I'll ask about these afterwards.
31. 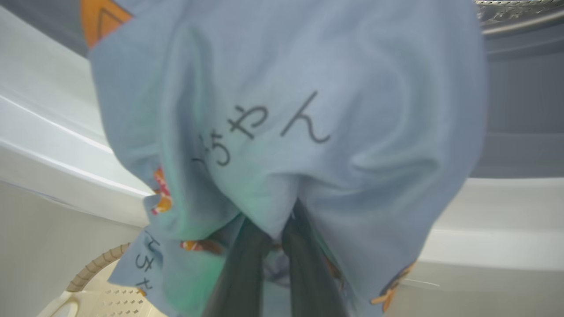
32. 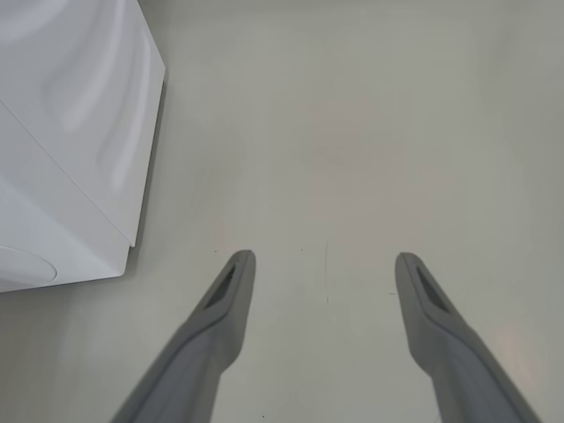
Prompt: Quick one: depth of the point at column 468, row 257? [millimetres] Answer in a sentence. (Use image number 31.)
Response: Measured from the camera, the point at column 468, row 257 is 111 mm away.

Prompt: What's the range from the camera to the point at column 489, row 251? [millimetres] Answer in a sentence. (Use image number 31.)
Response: Relative to the camera, the point at column 489, row 251 sits at a depth of 106 mm.

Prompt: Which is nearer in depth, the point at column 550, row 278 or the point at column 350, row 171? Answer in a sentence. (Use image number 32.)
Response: Between the point at column 350, row 171 and the point at column 550, row 278, the nearer to the camera turns out to be the point at column 550, row 278.

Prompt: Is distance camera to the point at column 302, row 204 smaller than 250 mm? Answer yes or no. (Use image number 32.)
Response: No.

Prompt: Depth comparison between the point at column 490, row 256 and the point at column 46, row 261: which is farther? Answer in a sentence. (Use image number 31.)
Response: Between the point at column 490, row 256 and the point at column 46, row 261, the greater distance from the camera belongs to the point at column 46, row 261.

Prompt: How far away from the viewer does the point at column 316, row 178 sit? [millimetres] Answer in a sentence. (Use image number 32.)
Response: Along the camera's viewing axis, the point at column 316, row 178 is 456 mm out.

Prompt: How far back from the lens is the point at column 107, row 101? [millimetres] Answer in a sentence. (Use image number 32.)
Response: Relative to the camera, the point at column 107, row 101 sits at a depth of 402 mm.

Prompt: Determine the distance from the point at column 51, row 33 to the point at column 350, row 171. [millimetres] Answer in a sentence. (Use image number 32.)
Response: A string stretched from the point at column 51, row 33 to the point at column 350, row 171 would measure 337 mm.

